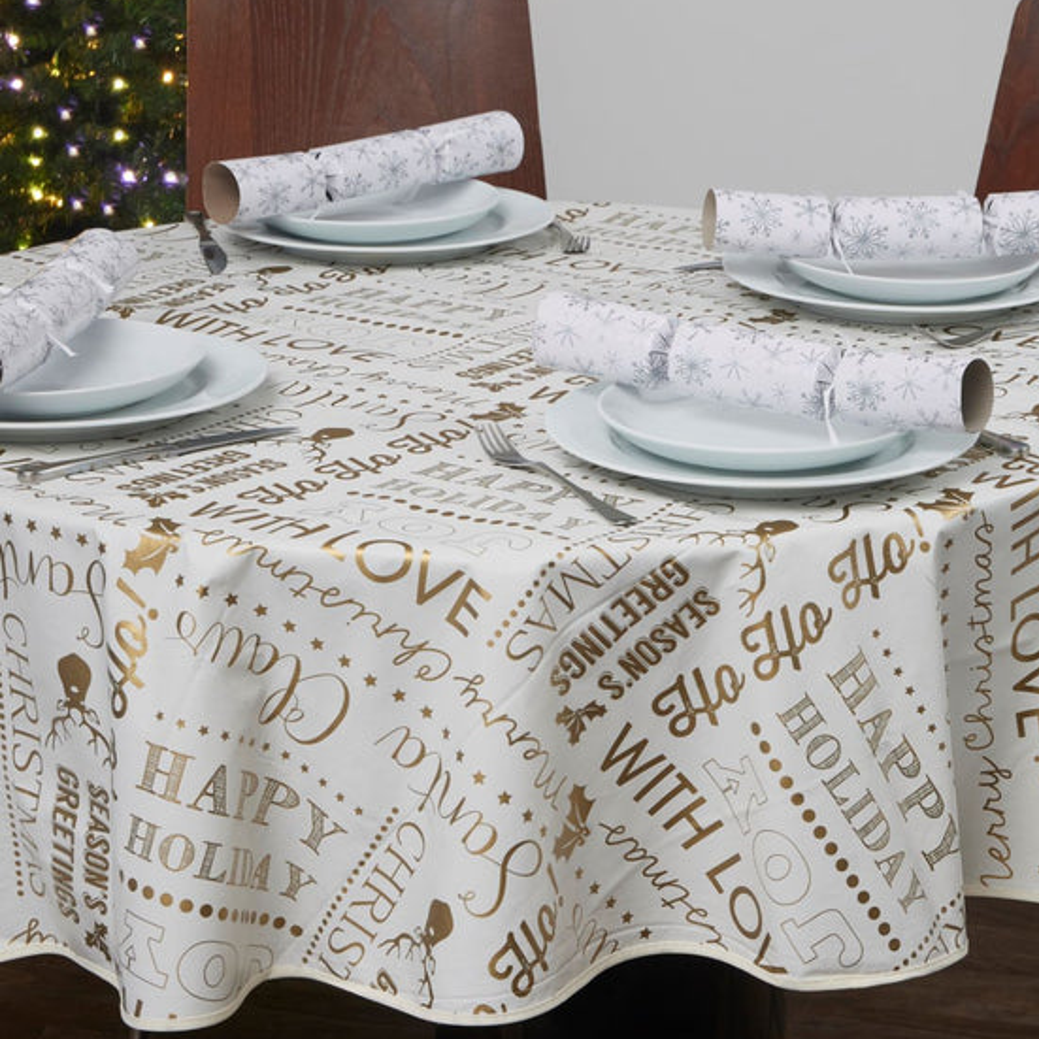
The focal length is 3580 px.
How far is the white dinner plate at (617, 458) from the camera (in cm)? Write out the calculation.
Opposite edges: (546, 412), (952, 463)
True size across the view ~ 26.5 cm
Size in the image = sqrt((952 - 546)**2 + (463 - 412)**2) = 409 px
Depth = focal length * true size / size in the image = 3580 * 26.5 / 409 = 232.0 cm
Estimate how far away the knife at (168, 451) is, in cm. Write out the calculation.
Opposite edges: (16, 473), (297, 430)
True size across the view ~ 18.8 cm
Size in the image = sqrt((297 - 16)**2 + (473 - 430)**2) = 284 px
Depth = focal length * true size / size in the image = 3580 * 18.8 / 284 = 237.0 cm
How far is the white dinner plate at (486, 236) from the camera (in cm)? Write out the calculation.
Opposite edges: (260, 247), (549, 203)
True size across the view ~ 23.1 cm
Size in the image = sqrt((549 - 260)**2 + (247 - 203)**2) = 292 px
Depth = focal length * true size / size in the image = 3580 * 23.1 / 292 = 283.2 cm
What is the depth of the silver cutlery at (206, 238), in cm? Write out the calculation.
Opposite edges: (192, 210), (222, 273)
True size across the view ~ 5.5 cm
Size in the image = sqrt((222 - 192)**2 + (273 - 210)**2) = 70 px
Depth = focal length * true size / size in the image = 3580 * 5.5 / 70 = 281.3 cm
